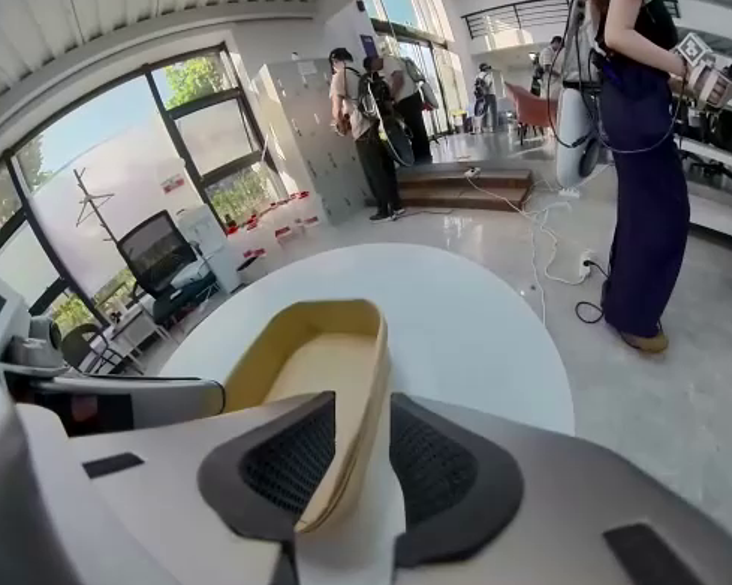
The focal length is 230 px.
the depth at pixel (515, 163)? Measure in cm.
about 181 cm
For this image, determine the depth of pixel (401, 198). Measure in cm.
about 225 cm
Is pixel (524, 349) less than 40 cm away from where the picture was taken? (Y/N)
Y
What is the distance between pixel (515, 163) and pixel (524, 349), measured point to point? Measure in cm.
about 251 cm
Give the depth of pixel (406, 210) relative to the camera. Measure in cm.
about 218 cm
Is pixel (380, 192) more distant from the camera than 100 cm? (Y/N)
Y
Can you tell how far pixel (255, 259) is from the camera? Measure in cm.
about 191 cm
distance camera pixel (367, 162)
Measure in cm.
about 180 cm
